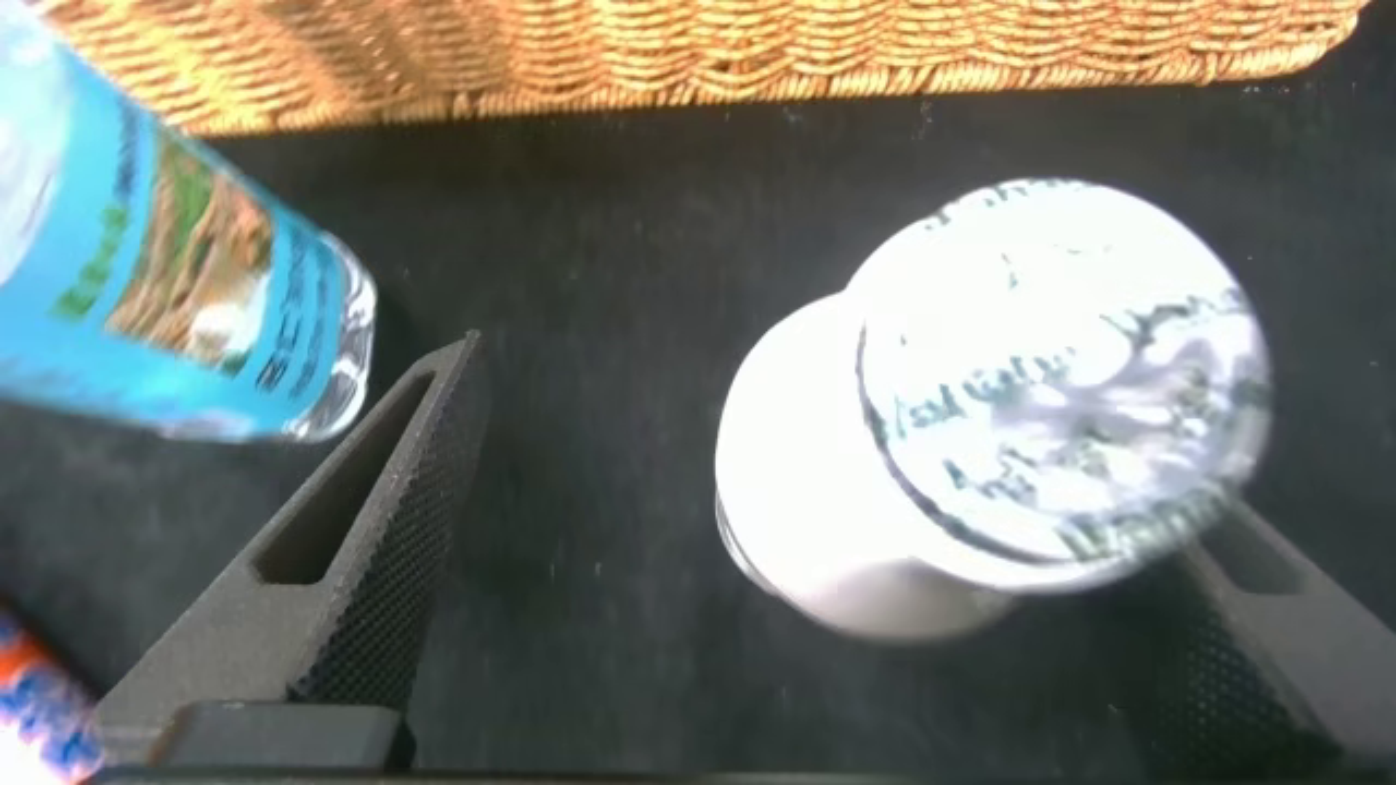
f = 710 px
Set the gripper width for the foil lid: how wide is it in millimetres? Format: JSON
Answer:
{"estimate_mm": 32}
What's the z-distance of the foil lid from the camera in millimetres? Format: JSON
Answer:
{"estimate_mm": 55}
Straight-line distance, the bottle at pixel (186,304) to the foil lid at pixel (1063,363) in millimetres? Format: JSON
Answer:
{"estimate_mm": 151}
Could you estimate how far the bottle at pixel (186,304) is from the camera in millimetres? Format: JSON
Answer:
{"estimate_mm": 135}
